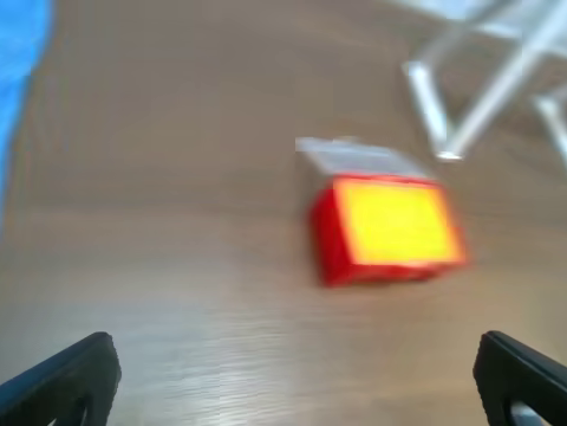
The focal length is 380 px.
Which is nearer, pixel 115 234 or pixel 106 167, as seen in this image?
pixel 115 234

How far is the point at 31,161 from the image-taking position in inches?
11.78

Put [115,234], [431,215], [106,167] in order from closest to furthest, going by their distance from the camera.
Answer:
1. [115,234]
2. [106,167]
3. [431,215]

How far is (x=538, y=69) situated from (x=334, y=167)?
621 mm

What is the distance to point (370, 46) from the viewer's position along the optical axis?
0.561m

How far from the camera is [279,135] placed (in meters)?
0.411

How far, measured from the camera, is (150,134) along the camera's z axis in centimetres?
35.1

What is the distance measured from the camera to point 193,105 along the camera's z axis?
38.6 cm

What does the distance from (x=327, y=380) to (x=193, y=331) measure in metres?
0.115

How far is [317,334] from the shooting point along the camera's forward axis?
322 millimetres

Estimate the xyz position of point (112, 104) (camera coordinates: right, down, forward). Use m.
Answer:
(-0.156, -0.099, 0.351)

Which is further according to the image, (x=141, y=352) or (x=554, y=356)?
(x=554, y=356)

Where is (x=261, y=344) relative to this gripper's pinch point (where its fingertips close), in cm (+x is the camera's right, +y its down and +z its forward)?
(-1.8, 6.8, 20.5)

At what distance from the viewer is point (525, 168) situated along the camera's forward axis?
0.568m

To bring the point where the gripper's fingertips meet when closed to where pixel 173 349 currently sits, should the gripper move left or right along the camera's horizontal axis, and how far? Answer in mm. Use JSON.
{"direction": "left", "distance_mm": 81}

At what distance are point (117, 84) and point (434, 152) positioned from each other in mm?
383

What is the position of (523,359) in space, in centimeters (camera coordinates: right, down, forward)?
(4.8, 2.9, 7.5)

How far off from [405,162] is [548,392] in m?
0.426

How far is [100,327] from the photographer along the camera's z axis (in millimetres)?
265

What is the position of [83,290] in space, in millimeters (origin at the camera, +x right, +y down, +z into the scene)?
(-142, 55, 272)

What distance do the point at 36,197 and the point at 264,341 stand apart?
20.6cm

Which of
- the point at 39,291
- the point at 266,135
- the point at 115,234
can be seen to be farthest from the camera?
the point at 266,135

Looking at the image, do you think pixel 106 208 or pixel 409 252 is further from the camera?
pixel 409 252

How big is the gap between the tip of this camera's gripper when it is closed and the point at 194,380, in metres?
0.205

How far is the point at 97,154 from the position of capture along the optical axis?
0.323 m

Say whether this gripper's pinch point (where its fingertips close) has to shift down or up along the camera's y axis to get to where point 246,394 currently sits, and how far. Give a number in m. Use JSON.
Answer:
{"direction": "down", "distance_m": 0.097}

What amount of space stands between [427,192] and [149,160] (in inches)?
10.24
